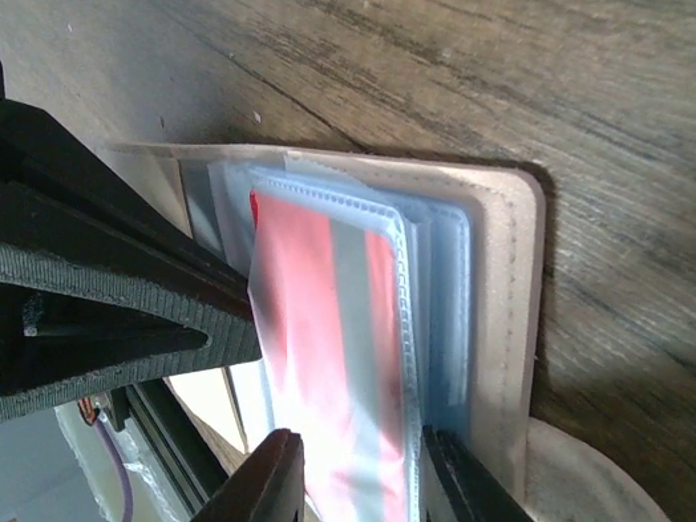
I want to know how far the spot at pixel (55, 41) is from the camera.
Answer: about 22.8 cm
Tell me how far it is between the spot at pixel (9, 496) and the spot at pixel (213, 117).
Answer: about 385.5 cm
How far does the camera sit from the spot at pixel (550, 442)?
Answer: about 8.1 cm
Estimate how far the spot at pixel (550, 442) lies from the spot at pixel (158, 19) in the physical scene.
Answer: about 14.4 cm
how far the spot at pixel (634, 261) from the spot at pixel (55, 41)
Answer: about 25.1 cm
